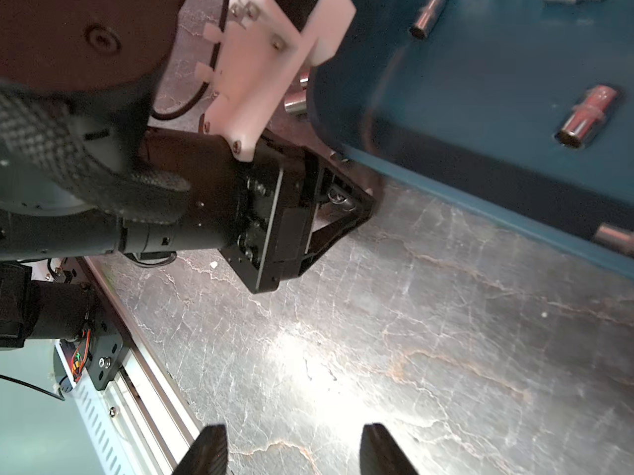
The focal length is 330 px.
In this image, the depth of the spot at (400, 262) is roughly 23.3 centimeters.
Between the spot at (140, 291) and the spot at (552, 405), the greater distance from the camera belongs to the spot at (140, 291).
The camera's distance to the spot at (132, 21) comes out to 7.6 centimeters.
In camera coordinates, the spot at (457, 333) has a depth of 20.8 centimeters.
